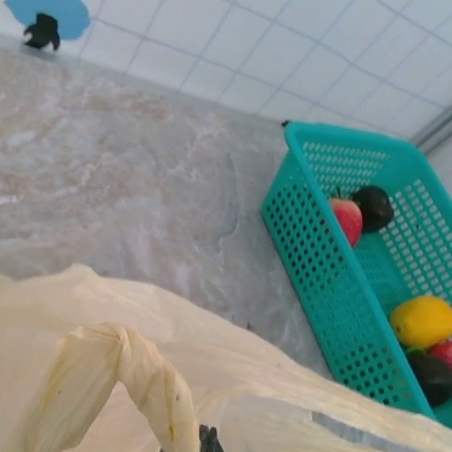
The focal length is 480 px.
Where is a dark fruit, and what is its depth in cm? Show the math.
Location: (372, 199)
Edge pixels: (366, 186), (380, 229)
Span in the image = √((380 − 366)² + (229 − 186)²) = 45 px
Real span ≈ 5.9 cm
Depth = focal length × real span ÷ span in the image = 480 × 5.9 ÷ 45 = 62.9 cm
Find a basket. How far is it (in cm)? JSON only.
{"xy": [425, 252], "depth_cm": 61.8}
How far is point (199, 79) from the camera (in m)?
0.637
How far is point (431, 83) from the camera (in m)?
0.711
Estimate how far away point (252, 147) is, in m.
0.633
